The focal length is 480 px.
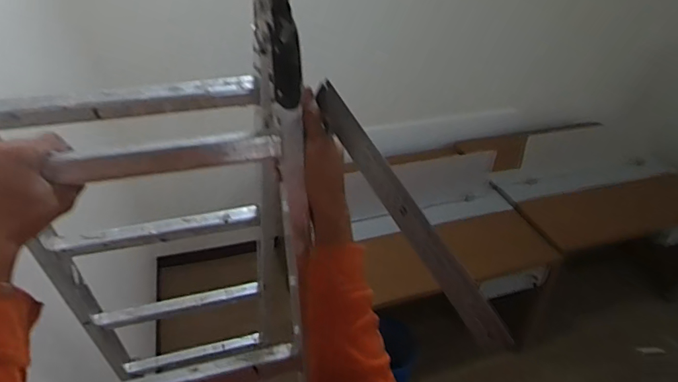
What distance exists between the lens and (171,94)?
0.59m

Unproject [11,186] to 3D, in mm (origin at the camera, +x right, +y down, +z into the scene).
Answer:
(-284, -4, 419)

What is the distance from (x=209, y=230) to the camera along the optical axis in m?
0.82

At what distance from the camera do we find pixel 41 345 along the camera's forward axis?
1232 mm

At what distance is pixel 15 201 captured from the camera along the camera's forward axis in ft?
1.38

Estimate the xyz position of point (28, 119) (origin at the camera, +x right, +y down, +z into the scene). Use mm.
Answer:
(-359, -82, 559)

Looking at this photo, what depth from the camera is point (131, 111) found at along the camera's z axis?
0.58 meters

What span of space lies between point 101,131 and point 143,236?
1.410 feet

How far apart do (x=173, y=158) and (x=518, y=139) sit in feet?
8.11

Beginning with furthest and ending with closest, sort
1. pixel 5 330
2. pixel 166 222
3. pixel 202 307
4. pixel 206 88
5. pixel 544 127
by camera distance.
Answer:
pixel 544 127, pixel 202 307, pixel 166 222, pixel 206 88, pixel 5 330

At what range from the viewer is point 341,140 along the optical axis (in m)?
0.50

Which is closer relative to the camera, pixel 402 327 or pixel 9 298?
pixel 9 298

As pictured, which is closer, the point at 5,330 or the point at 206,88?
the point at 5,330

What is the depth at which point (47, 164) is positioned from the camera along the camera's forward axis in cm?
45.4

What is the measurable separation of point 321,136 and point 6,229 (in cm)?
29.4

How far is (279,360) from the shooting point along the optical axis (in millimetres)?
583

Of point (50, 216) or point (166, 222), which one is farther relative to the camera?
point (166, 222)

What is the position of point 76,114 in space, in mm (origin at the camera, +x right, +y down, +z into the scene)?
(-310, -90, 571)

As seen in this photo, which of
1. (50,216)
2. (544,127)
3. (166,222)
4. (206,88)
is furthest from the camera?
(544,127)

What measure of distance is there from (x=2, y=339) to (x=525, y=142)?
101.47 inches

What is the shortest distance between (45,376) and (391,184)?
1.21 metres

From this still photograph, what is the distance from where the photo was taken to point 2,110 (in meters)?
0.56

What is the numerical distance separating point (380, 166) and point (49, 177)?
12.24 inches
